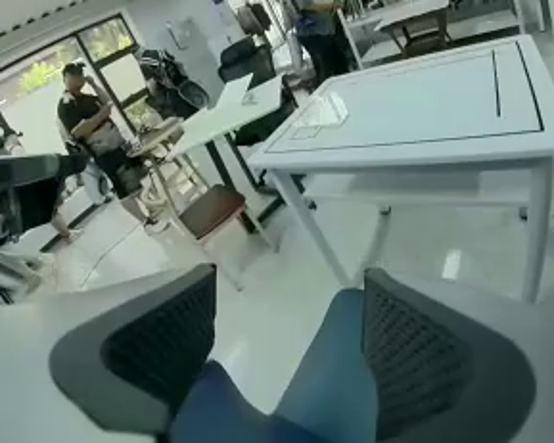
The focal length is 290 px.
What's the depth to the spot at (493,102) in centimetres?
49
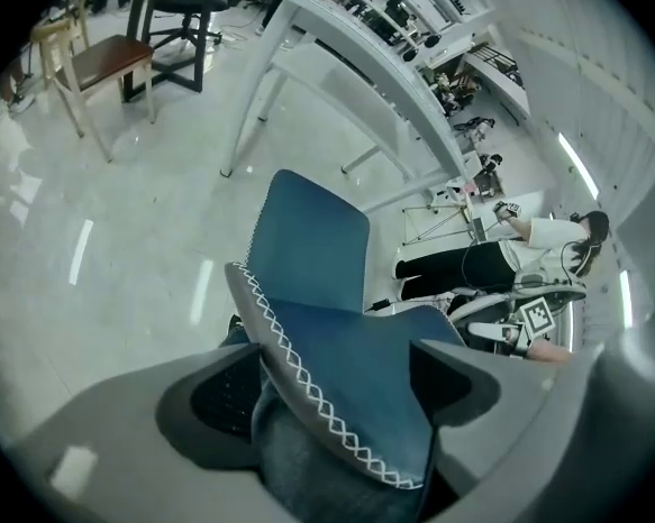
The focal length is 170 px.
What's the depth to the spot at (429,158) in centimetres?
271
